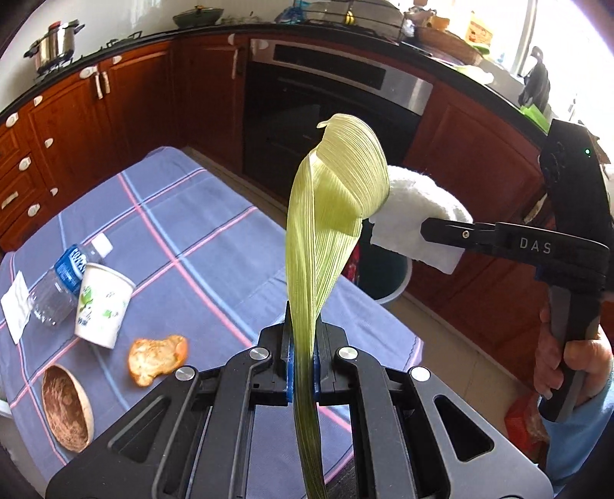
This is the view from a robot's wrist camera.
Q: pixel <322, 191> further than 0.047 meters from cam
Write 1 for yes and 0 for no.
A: 1
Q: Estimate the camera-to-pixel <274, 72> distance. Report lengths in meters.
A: about 0.582 meters
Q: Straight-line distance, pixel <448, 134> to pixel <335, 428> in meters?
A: about 0.579 meters
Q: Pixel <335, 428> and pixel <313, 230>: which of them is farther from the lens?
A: pixel <335, 428>
